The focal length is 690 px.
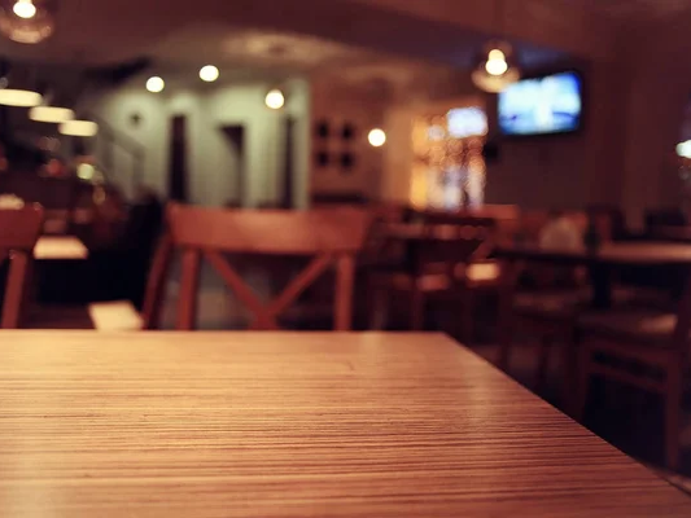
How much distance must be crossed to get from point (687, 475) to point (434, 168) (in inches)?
402

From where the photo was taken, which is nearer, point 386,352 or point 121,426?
point 121,426

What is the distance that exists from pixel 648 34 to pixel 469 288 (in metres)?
4.32

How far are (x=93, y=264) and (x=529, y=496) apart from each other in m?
3.20

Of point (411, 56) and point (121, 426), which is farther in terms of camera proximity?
point (411, 56)

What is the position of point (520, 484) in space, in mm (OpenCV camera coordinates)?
(136, 176, 539)

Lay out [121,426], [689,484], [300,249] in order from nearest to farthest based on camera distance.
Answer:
[121,426] < [300,249] < [689,484]

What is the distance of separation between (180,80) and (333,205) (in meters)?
3.26

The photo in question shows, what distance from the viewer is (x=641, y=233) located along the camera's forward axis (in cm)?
453

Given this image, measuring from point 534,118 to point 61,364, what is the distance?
311 inches

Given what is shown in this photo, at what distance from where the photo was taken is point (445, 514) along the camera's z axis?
476 mm

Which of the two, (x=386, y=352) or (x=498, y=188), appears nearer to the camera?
(x=386, y=352)

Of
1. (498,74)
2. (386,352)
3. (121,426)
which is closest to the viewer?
(121,426)

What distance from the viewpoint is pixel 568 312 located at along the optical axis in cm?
326

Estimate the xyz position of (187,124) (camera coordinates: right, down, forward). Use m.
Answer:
(-2.82, -2.39, 12.20)

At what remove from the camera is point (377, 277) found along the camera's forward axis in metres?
4.95

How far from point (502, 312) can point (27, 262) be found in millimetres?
2781

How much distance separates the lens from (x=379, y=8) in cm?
584

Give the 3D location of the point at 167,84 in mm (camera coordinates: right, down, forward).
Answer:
(-2762, -2711, 10638)

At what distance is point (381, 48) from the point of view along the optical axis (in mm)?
7792

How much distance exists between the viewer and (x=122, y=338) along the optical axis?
1034 mm

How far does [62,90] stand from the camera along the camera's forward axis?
5.79 m

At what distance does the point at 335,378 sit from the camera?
858 millimetres
